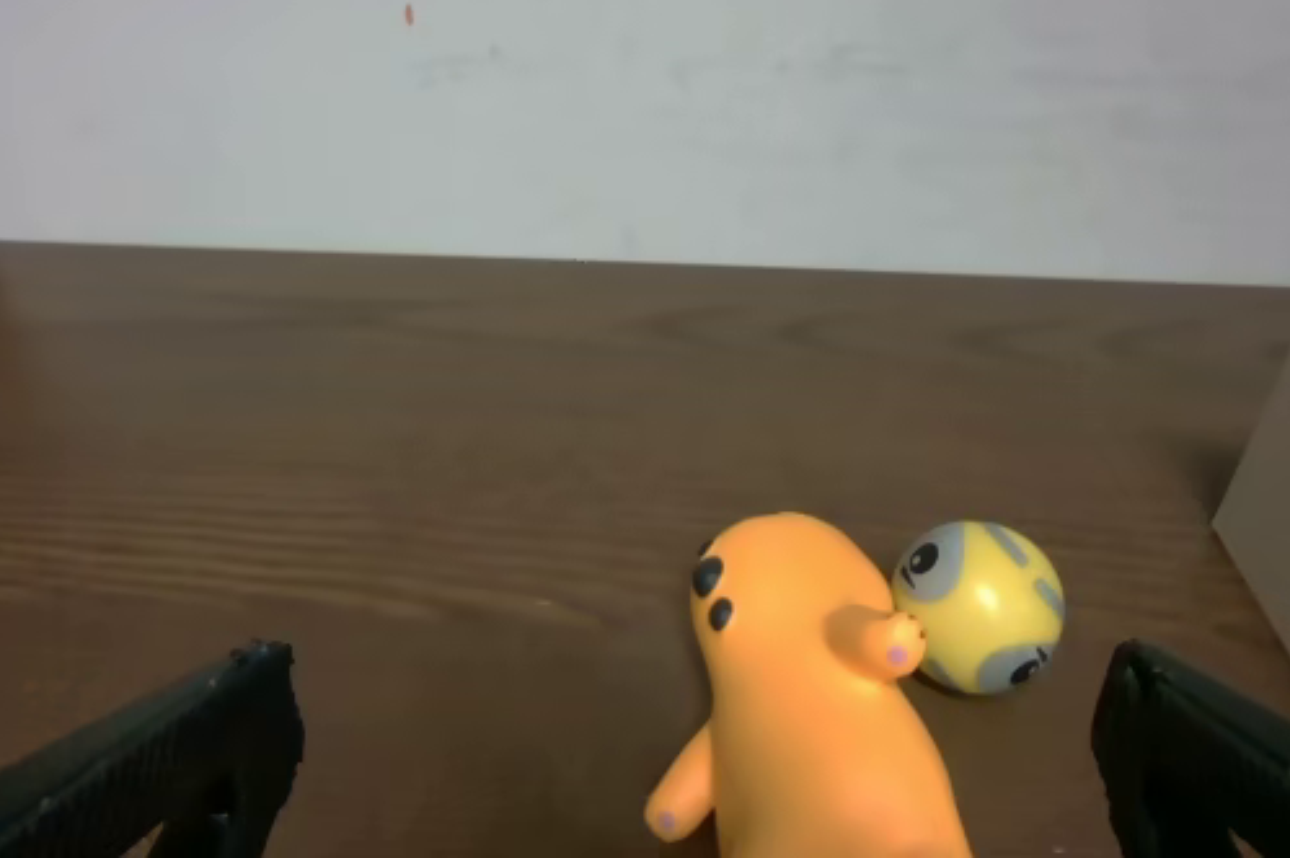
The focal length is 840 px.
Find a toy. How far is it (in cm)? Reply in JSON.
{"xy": [975, 577], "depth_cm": 28.1}
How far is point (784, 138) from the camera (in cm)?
56.4
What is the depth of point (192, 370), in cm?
46.7
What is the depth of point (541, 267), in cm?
59.9
